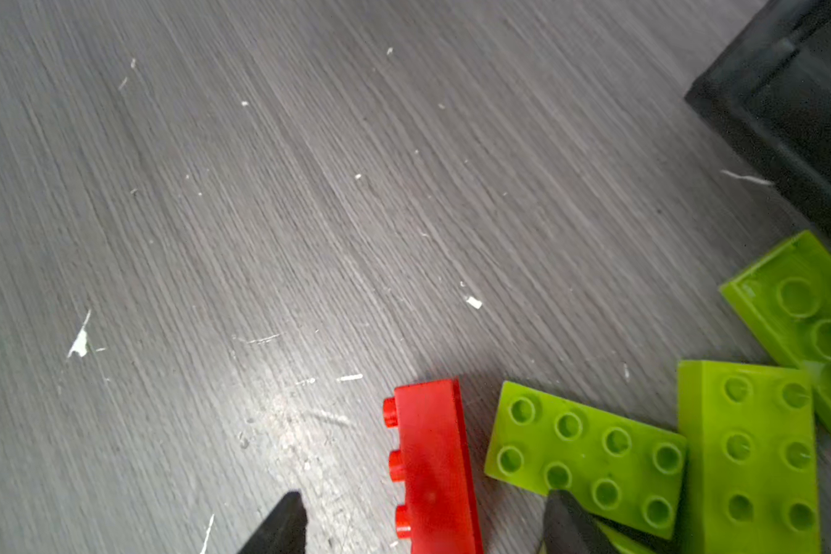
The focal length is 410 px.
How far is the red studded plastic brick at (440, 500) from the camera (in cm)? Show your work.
Real size ≈ 2.4 cm
Edge pixels: (399, 505), (474, 497)
Size in the image = sqrt((474 - 399)^2 + (505 - 497)^2) = 75 px
Depth = focal length * real size / size in the image = 410 * 2.4 / 75 = 13.1 cm
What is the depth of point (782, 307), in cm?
13.9
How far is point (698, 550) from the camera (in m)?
0.127
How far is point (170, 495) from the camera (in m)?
0.171
